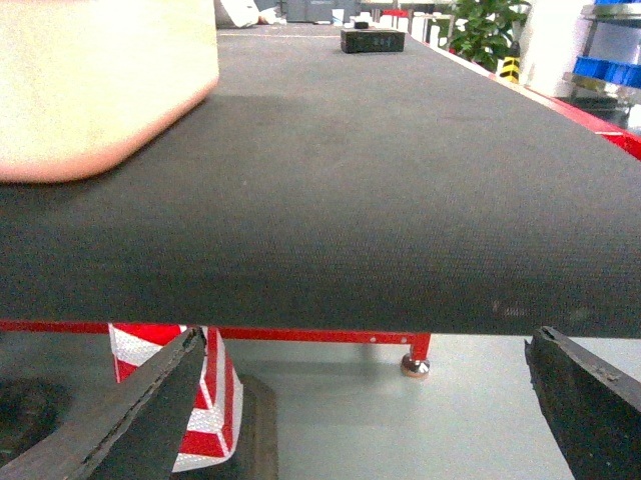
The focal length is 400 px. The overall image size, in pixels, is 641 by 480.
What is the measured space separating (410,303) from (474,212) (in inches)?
2.51

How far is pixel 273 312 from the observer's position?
22.1cm

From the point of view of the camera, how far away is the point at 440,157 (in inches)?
11.67

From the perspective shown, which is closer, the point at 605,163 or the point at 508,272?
the point at 508,272

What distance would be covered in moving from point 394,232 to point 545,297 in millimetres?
88

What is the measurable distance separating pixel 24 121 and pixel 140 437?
0.206 metres

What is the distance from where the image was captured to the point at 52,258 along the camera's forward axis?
8.38 inches

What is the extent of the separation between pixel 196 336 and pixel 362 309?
131 millimetres

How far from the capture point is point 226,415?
81.8 cm

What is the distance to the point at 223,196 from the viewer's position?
0.238m

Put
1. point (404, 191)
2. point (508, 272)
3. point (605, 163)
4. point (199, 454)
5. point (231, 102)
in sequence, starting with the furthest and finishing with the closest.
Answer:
point (199, 454) > point (231, 102) > point (605, 163) > point (404, 191) > point (508, 272)

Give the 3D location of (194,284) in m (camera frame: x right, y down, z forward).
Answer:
(-0.070, 0.019, 0.213)

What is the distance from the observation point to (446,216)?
22.2 centimetres

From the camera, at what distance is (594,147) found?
31.8 centimetres

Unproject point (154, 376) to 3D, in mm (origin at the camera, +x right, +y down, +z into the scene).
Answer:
(-35, 26, 80)

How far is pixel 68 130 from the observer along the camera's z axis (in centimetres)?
21.8

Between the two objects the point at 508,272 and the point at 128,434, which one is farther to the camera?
the point at 508,272

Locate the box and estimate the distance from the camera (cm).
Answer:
(90,80), 21.6 cm
